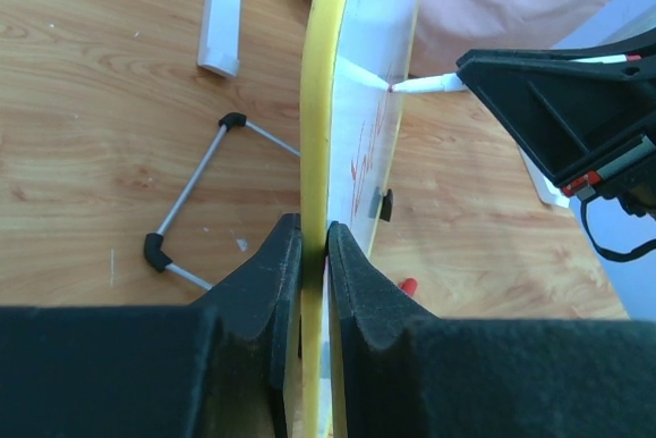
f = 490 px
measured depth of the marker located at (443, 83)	27 centimetres
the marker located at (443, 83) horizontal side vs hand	right
